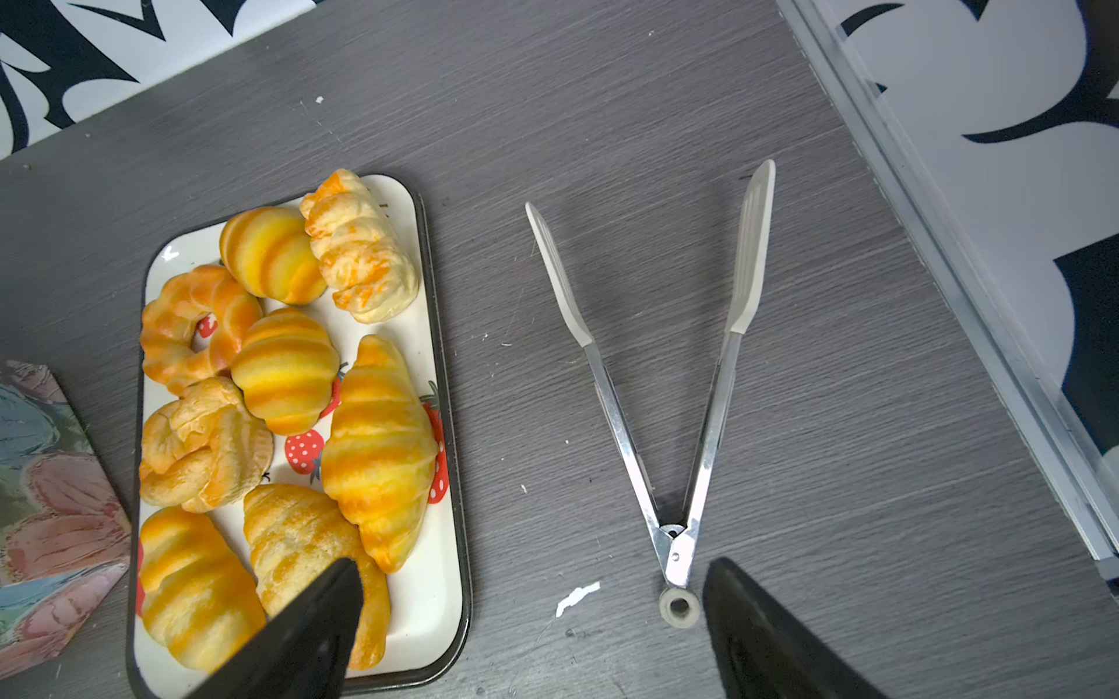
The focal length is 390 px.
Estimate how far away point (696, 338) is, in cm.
27.4
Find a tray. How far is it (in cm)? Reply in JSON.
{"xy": [429, 588], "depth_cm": 26.8}
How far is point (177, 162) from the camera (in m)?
0.398
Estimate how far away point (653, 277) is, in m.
0.287
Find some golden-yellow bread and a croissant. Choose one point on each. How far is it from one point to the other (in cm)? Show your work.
Golden-yellow bread: pixel (200, 613), depth ≈ 26.3 cm
Croissant: pixel (367, 268), depth ≈ 27.7 cm
Difference across the image ≈ 24.4 cm
Depth difference = 27.7 − 26.3 = 1.4 cm
Total distance = √(difference across the image² + depth difference²) = √(24.4² + 1.4²) = 24.4 cm
